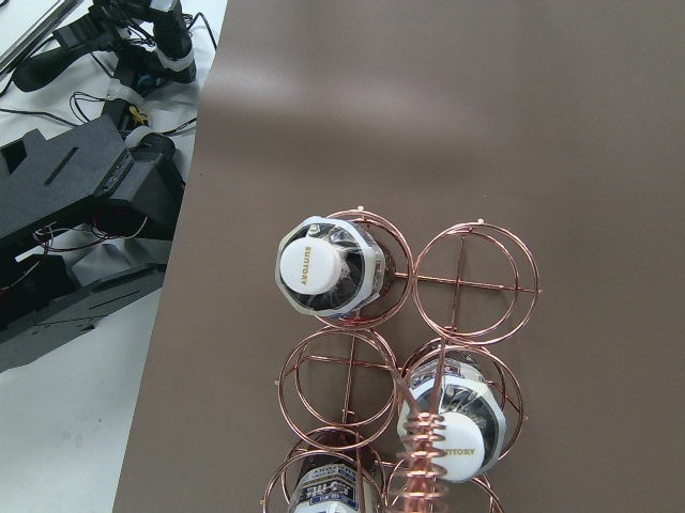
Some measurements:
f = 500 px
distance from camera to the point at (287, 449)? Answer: about 47.0 cm
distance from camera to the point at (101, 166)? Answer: about 47.3 cm
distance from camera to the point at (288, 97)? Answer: about 48.3 cm
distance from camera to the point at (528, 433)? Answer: about 45.0 cm
